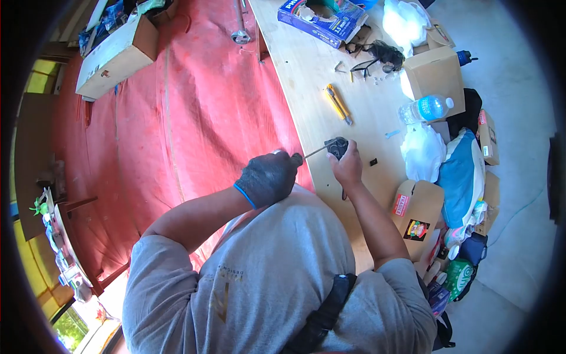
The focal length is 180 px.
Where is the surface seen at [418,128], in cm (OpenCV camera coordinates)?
(46.8, -17.7, 50.2)

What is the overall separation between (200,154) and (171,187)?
39.9 cm

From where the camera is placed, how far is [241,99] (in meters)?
1.186

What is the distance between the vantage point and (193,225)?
288mm

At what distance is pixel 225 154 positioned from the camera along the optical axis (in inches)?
49.23

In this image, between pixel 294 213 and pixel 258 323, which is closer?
pixel 258 323

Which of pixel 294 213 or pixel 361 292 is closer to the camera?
pixel 361 292

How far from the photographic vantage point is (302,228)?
305 mm

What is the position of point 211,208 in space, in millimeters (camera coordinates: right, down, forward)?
(-137, 54, 305)

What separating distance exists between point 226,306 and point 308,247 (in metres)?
0.157

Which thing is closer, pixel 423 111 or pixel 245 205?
pixel 245 205

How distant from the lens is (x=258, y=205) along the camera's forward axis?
0.337m

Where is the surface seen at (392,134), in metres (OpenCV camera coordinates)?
(0.393, -0.163, 0.579)

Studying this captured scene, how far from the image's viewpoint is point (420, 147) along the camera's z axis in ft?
1.602

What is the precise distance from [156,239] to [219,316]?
0.181 m

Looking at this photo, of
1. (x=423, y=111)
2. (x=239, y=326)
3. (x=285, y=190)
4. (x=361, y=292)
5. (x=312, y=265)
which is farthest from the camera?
(x=423, y=111)

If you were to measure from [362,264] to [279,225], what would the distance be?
1.745ft

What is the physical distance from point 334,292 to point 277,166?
0.237m

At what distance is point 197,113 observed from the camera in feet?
3.743

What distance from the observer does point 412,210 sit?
52.9 centimetres

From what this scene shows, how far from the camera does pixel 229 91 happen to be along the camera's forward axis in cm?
116.1

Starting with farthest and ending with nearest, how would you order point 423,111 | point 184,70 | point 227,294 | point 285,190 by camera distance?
point 184,70 > point 423,111 > point 285,190 > point 227,294

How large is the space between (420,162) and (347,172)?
0.319 m
